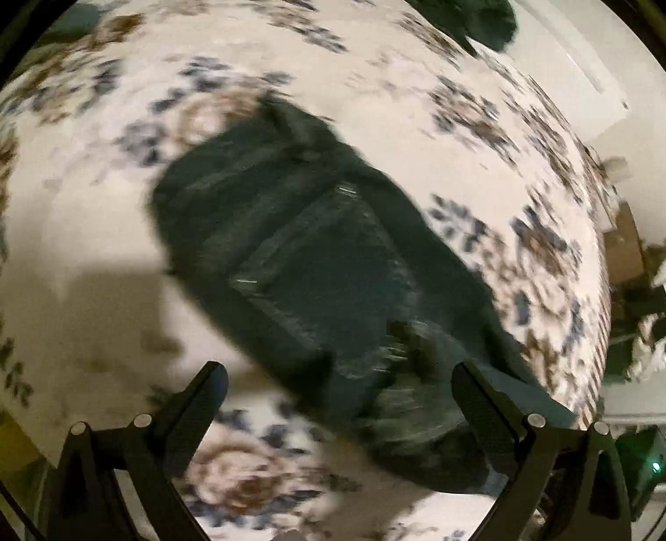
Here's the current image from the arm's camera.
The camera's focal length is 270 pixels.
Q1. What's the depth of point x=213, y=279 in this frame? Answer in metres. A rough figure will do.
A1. 0.17 metres

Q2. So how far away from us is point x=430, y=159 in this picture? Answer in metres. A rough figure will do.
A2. 0.28 metres

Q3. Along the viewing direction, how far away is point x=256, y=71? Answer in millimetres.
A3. 231 millimetres

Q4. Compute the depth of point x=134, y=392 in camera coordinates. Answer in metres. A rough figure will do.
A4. 0.15 metres

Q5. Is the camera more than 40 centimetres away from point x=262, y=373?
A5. no

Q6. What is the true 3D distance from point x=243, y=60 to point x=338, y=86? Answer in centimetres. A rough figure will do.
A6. 12 centimetres

